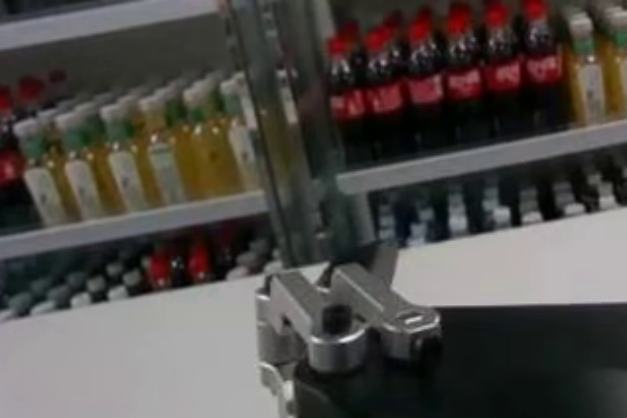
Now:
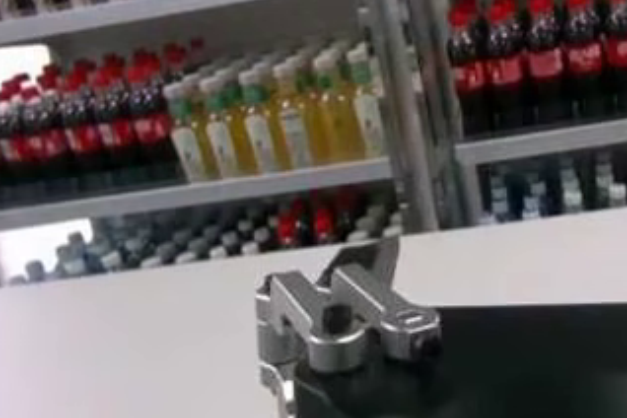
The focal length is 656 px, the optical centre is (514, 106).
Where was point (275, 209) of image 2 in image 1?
[149, 249]
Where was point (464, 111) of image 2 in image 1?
[344, 140]
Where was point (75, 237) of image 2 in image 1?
out of view
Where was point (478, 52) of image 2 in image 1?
[357, 80]
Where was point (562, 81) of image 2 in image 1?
[443, 107]
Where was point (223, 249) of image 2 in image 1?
[88, 296]
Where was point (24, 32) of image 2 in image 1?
out of view
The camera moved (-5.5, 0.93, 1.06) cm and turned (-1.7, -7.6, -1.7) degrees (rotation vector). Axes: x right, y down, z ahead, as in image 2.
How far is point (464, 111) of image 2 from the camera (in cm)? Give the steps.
In image 1: (344, 140)
Lens distortion: small
Without the rotation = (344, 140) rotated by (1.7, 7.6, 1.7) degrees = (434, 116)
Parallax in x = 434 - 464 = -30 px
Pixels from centre = 434 - 514 = -80 px
Depth = (focal length * move right - pixels from centre * move ahead) / parallax = (656 * (-5.5) - (-80) * 1.06) / (-30) = (-3608 - (-84.8)) / (-30) = -3523.2 / (-30) = 117.4 cm
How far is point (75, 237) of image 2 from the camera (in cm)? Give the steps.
In image 1: out of view, so can't triangulate
Depth: about 150.5 cm
